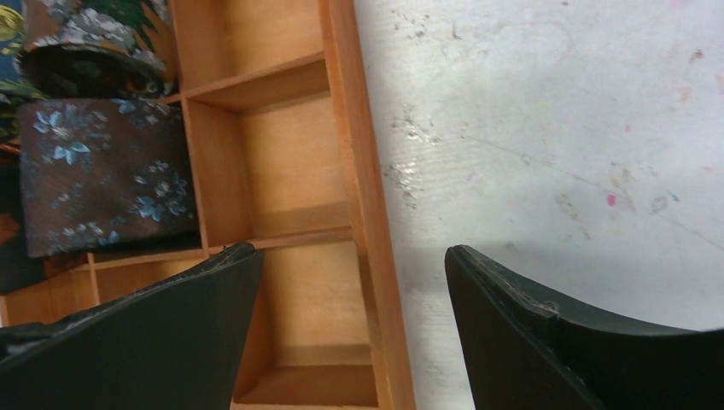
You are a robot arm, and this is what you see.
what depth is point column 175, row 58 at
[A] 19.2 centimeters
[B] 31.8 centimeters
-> [A] 19.2 centimeters
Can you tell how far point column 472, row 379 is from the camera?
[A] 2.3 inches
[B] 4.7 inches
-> [B] 4.7 inches
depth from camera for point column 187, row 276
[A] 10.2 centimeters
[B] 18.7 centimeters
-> [A] 10.2 centimeters
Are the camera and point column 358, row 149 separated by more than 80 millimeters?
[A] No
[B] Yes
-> [B] Yes
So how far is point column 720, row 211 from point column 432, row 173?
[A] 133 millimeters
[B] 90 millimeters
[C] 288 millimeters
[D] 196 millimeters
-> [A] 133 millimeters
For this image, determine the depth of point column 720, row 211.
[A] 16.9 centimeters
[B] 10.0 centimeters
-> [A] 16.9 centimeters
